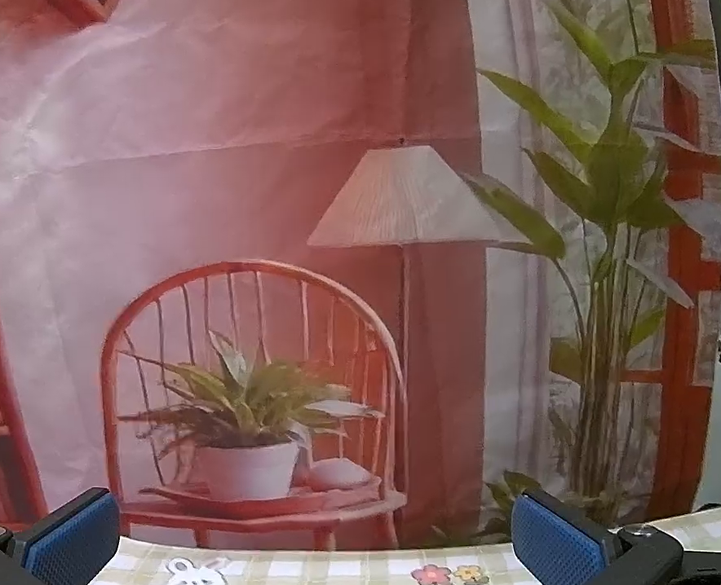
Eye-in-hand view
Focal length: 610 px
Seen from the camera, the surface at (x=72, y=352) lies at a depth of 774 millimeters.
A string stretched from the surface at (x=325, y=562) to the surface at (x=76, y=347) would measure 441 millimeters.
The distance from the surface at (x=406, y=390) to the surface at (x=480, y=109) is 390 millimeters.
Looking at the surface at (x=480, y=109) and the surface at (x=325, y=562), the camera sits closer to the surface at (x=325, y=562).
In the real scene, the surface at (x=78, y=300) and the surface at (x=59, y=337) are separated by 62 millimeters, point to point.
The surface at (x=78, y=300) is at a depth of 762 millimeters.
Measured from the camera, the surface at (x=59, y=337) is 768 millimeters away.
